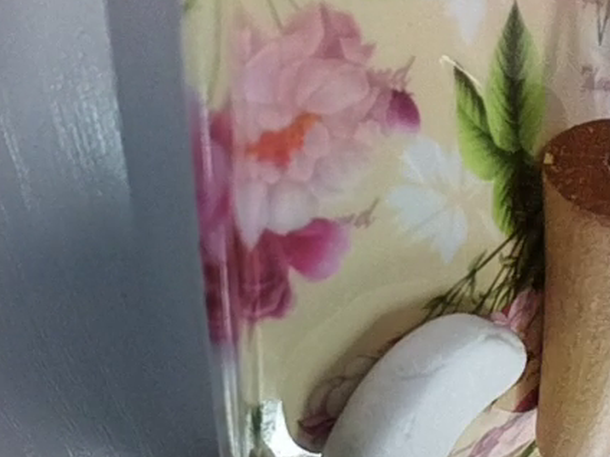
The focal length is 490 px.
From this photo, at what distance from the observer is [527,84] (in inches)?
3.16

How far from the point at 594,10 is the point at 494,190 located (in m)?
0.044

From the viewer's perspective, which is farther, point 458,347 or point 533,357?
point 533,357

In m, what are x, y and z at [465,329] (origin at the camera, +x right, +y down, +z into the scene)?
(0.031, 0.019, 0.089)

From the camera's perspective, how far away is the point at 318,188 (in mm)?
70

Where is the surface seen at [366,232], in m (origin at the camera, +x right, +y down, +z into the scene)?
(0.010, 0.001, 0.077)

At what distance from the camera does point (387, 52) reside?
0.065 metres

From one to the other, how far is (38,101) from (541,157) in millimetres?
88

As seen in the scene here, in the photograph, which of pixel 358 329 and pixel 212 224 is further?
pixel 358 329

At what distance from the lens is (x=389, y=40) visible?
65mm

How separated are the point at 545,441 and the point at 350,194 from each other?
0.103 meters

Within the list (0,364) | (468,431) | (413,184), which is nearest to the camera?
(0,364)

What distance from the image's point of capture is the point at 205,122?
0.057 metres

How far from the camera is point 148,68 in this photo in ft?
0.166

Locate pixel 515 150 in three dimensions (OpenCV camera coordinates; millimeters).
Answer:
(40, -15, 86)

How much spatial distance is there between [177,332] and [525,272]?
0.077 metres

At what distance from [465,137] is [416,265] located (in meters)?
0.024

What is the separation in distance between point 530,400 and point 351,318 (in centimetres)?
8.3

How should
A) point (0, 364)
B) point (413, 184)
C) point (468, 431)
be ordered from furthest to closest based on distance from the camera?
1. point (468, 431)
2. point (413, 184)
3. point (0, 364)

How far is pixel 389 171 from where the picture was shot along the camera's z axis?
0.243ft

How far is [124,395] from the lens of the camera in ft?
0.230

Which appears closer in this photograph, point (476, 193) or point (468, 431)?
point (476, 193)

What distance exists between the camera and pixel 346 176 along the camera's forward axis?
71mm
